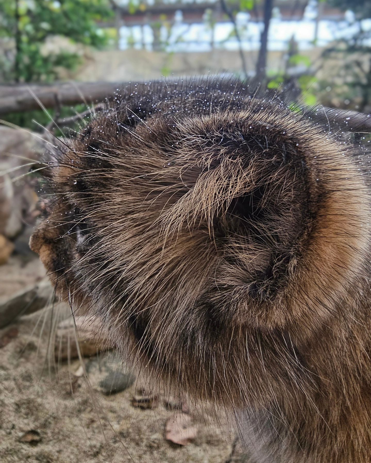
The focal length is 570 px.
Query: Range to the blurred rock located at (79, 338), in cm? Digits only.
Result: 137.4
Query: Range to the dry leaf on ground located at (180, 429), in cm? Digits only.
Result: 122.8
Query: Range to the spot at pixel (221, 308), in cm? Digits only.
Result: 102.8
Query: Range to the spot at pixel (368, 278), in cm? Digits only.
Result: 101.8
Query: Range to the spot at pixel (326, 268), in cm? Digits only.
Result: 97.1
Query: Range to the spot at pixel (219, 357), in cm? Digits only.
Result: 107.1
